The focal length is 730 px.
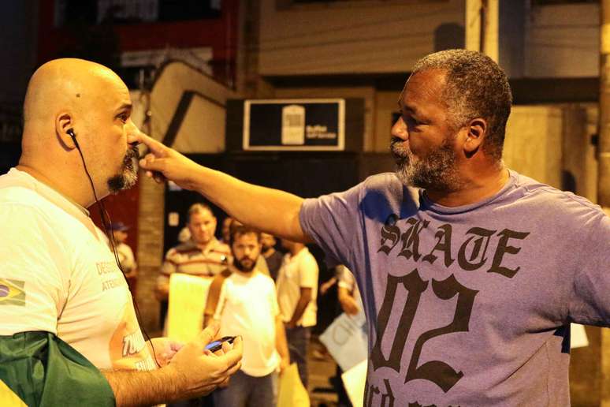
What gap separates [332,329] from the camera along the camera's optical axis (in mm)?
6469

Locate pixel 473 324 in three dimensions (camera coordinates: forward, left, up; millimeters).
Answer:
(2283, -523, -376)

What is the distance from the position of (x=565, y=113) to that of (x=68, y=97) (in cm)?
978

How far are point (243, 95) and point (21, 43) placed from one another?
6.73m

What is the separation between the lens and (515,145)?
24.2ft

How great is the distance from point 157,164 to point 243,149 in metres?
11.4

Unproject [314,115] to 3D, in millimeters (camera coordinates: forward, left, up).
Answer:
(14008, -188, 1677)

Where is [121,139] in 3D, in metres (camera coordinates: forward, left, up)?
(2.46, 0.61, 0.22)

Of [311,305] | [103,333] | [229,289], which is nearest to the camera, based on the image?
[103,333]

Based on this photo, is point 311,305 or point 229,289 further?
point 311,305

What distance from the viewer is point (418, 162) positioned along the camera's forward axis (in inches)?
99.0

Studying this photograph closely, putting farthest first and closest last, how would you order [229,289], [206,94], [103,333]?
[206,94], [229,289], [103,333]

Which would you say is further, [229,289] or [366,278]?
[229,289]

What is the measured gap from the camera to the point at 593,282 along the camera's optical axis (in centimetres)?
219

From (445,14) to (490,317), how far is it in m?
15.4

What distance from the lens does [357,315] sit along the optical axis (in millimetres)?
6648

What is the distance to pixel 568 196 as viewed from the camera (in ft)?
7.80

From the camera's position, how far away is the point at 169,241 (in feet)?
45.9

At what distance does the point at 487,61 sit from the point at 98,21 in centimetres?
1812

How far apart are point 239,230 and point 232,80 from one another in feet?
41.1

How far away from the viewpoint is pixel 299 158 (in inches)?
548

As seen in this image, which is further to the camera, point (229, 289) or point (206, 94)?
point (206, 94)

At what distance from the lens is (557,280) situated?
224 centimetres
